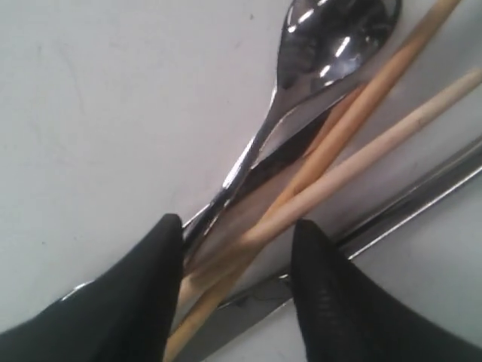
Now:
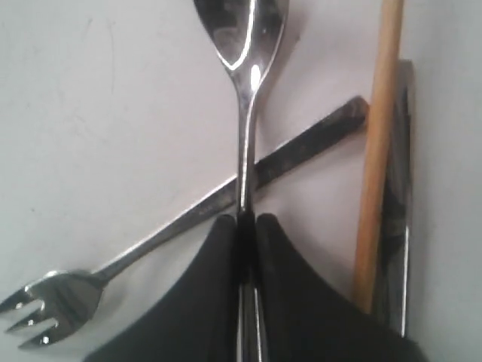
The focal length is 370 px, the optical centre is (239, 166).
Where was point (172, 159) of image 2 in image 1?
[158, 170]
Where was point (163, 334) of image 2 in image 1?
on the gripper
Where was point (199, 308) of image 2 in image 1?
on the gripper
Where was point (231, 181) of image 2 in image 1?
moved
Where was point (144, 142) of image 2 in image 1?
[127, 163]
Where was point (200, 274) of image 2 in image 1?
on the gripper
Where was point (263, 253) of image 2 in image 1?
on the gripper
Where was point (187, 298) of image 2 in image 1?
on the gripper
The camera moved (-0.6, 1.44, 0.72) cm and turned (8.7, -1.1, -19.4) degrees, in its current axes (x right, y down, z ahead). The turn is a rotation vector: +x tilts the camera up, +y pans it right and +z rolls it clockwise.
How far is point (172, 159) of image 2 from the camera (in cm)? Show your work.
Match in image 1: (158, 170)
Lens distortion: small
Without the rotation = (158, 170) rotated by (-8.7, 1.1, 19.4) degrees = (159, 199)
Shift in y = 199 − 159 = 40 px
Pixels from centre = 199 − 166 = 33 px
Depth = (focal length × move down − pixels from centre × move ahead) / shift = (370 × 1.44 − 33 × 0.72) / 40 = (532.8 − 23.76) / 40 = 509.04 / 40 = 12.7 cm
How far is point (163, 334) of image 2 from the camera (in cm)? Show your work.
Match in image 1: it moves with the camera, so can't triangulate
Depth ≈ 6.9 cm
